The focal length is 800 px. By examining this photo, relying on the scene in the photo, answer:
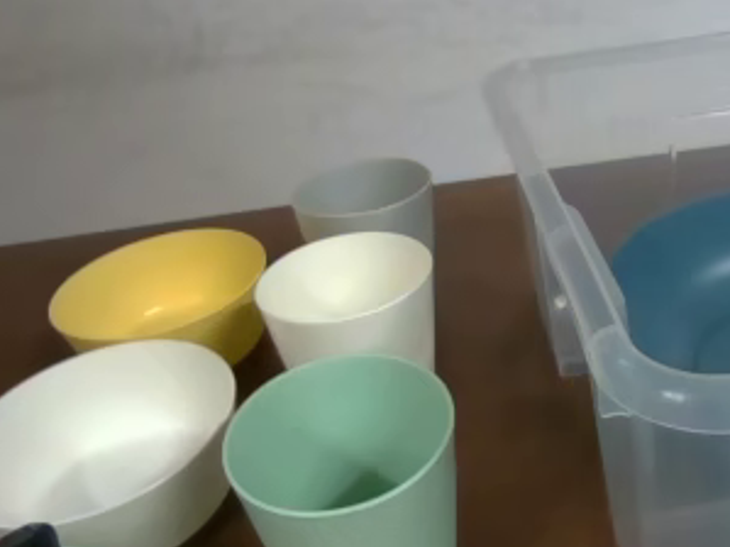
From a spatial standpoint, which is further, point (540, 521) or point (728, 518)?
point (540, 521)

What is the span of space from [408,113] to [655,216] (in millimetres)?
228

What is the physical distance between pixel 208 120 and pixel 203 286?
0.527 feet

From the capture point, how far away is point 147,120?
60.6cm

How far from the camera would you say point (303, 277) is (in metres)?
0.368

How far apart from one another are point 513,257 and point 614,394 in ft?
1.075

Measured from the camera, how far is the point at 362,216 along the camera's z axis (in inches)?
15.22

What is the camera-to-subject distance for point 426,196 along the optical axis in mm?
405

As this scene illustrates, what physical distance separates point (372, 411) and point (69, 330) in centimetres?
21.8

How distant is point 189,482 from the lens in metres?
0.314

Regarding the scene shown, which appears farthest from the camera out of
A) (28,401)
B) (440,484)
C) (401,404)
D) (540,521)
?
(28,401)

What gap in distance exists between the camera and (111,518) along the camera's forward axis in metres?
0.297

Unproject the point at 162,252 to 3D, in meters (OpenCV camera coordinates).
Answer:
(-0.121, -0.012, 0.501)

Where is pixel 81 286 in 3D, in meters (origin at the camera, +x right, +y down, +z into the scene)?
(-0.160, 0.008, 0.476)

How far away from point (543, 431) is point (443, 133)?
30.7 centimetres

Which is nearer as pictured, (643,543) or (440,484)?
(643,543)

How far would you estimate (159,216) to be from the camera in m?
0.643

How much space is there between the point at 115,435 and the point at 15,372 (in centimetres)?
12.4

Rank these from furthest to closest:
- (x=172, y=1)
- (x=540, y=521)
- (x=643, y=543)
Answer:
1. (x=172, y=1)
2. (x=540, y=521)
3. (x=643, y=543)

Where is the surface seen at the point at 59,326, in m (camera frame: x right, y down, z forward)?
(-0.157, 0.028, 0.434)

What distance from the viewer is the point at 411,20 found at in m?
0.559

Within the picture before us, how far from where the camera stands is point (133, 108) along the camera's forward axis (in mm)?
602

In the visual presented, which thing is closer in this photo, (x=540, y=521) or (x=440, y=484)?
(x=440, y=484)
